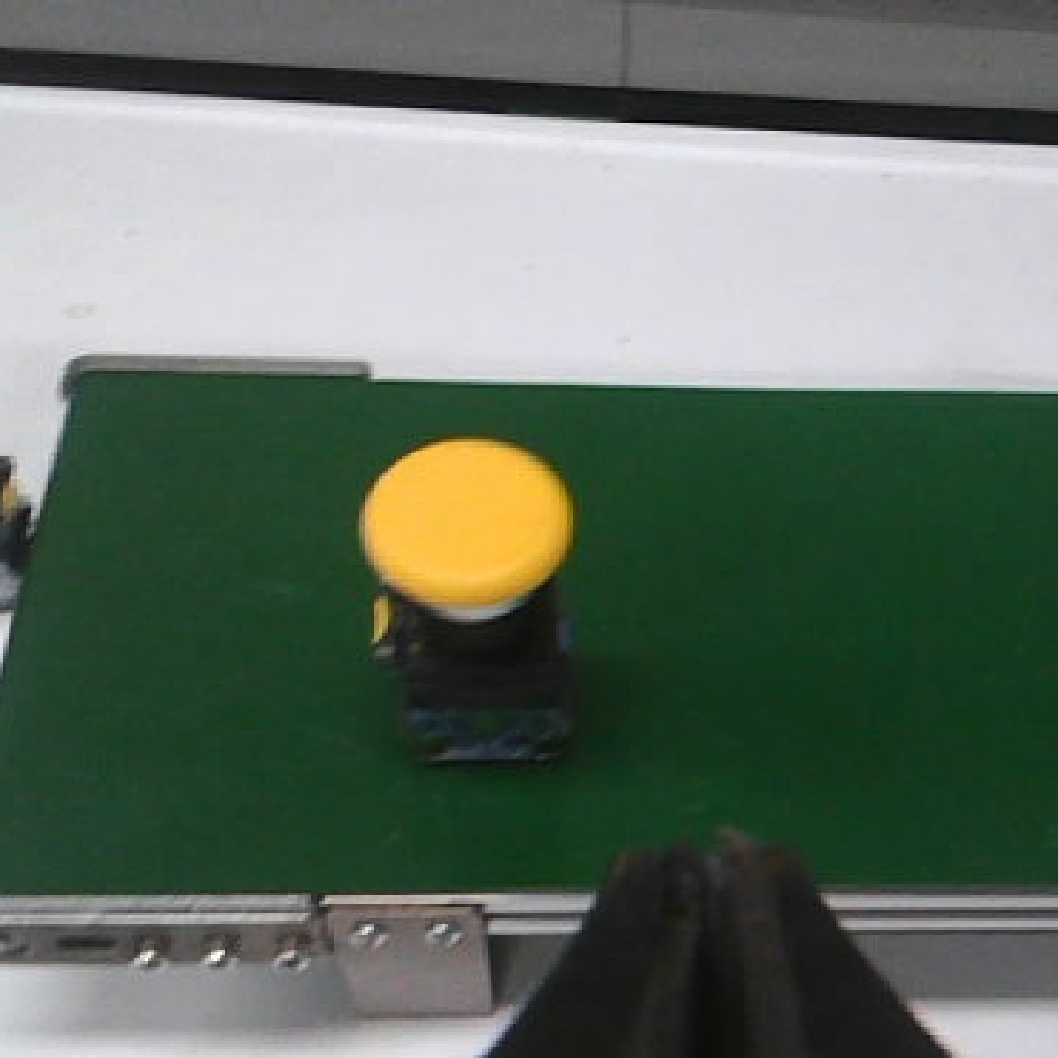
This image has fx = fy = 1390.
would the yellow button at (466,520) be more than 2.6cm across
Yes or no? -> Yes.
How much distance separates the camera from the yellow button at (466,520)? -> Approx. 26.7cm.
